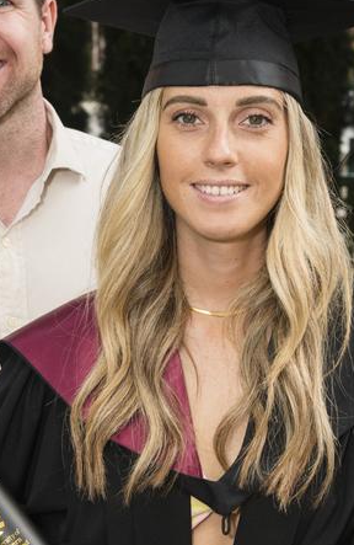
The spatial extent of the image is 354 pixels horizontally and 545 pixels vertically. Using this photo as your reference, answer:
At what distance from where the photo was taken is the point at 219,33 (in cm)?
186

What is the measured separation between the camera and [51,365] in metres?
1.90

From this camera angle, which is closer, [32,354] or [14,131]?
[32,354]

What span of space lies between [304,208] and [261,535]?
51 cm

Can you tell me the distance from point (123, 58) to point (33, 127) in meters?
6.11

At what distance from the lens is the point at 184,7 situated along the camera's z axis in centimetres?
194

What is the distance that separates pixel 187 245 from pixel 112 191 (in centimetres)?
16

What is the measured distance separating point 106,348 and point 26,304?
0.37 meters

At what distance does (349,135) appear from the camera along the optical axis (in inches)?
357

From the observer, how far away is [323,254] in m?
1.85

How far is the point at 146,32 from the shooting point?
6.95ft

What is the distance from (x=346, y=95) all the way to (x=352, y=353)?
274 inches

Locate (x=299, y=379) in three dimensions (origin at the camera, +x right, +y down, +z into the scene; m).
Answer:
(0.19, 0.16, 1.76)

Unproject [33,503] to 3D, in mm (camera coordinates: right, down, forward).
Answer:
(-235, 381, 1865)

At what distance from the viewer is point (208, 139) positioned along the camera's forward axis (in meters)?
1.80

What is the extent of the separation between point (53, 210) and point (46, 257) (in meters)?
0.11

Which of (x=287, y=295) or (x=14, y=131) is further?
(x=14, y=131)

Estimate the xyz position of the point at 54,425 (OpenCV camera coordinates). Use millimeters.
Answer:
(-202, 253, 1886)

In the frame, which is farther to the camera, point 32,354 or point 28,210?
point 28,210

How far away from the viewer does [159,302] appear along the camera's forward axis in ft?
6.35

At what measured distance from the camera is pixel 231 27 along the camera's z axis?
1.87m
